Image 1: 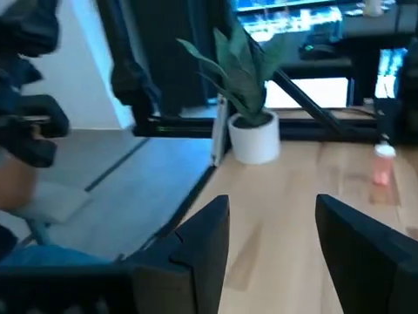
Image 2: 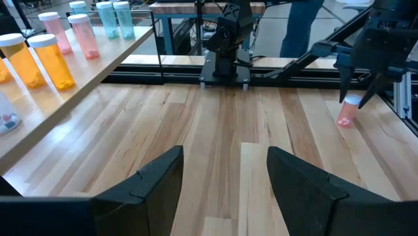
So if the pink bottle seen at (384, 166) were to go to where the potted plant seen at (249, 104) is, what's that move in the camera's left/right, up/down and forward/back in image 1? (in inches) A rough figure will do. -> 8 to the left, 4 up, 3 forward
